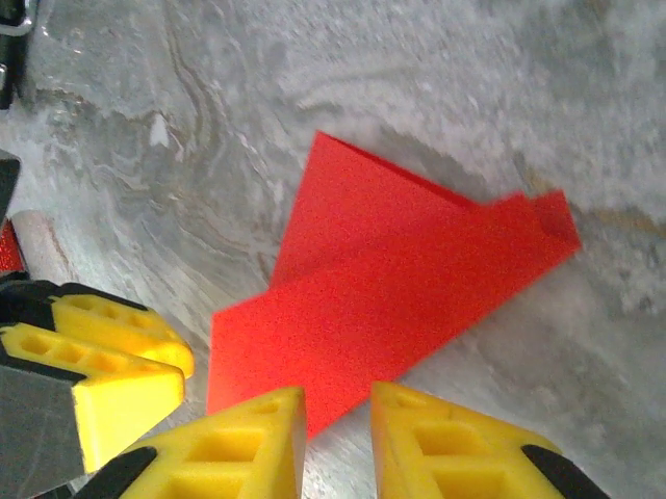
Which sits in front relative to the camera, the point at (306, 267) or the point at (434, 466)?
point at (434, 466)
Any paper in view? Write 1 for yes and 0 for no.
1
